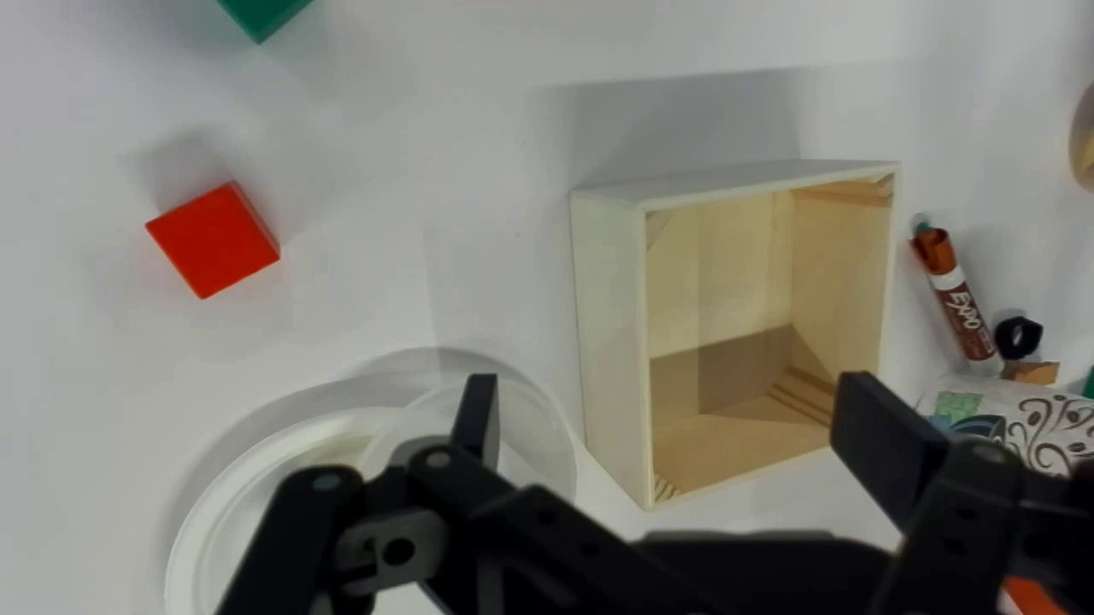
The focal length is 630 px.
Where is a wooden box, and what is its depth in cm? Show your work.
Pixel: (735, 257)
Edge pixels: (579, 344), (881, 323)
Size in pixels = sqrt((881 - 579)^2 + (344 - 323)^2) = 303 px
Actual size: about 14.4 cm
Depth = focal length * actual size / size in pixels = 630 * 14.4 / 303 = 29.9 cm
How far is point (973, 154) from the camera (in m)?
0.37
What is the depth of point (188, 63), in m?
0.22
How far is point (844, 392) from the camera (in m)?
0.15
